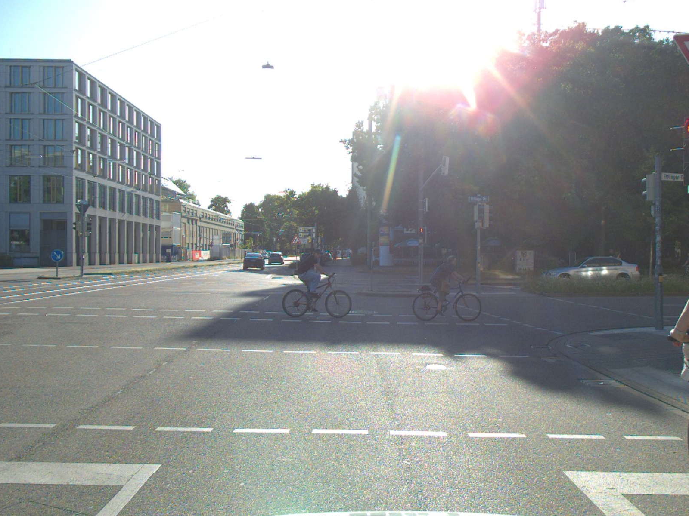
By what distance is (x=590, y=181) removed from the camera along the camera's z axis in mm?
49080

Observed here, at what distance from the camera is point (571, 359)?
10921mm

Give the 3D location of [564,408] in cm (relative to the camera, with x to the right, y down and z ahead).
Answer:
(234, 154, 735)

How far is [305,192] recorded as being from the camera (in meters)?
78.3

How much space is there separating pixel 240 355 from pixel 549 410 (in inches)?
205

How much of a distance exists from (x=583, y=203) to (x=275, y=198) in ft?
127

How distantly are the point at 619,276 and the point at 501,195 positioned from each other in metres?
17.0

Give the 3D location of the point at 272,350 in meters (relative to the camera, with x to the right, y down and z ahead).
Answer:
(-1.18, 1.44, 11.39)

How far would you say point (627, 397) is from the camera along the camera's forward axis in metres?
7.91

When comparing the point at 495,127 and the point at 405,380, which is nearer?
the point at 405,380

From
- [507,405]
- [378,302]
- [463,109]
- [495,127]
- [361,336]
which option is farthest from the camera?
[463,109]

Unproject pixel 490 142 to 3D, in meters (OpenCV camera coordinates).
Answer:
(8.98, -6.74, 42.48)

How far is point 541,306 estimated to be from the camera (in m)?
20.2

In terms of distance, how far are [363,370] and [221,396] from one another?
2.58 m

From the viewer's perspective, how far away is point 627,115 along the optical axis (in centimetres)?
4360

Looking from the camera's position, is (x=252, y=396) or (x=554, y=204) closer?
(x=252, y=396)

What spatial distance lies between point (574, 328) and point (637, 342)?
9.89ft

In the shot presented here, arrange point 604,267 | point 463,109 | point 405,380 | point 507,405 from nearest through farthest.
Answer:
point 507,405 → point 405,380 → point 604,267 → point 463,109

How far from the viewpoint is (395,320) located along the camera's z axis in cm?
1694

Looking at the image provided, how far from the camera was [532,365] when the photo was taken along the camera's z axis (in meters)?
10.3

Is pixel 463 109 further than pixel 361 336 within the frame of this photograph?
Yes

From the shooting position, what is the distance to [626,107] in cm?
4127

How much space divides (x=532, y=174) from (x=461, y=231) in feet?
36.9
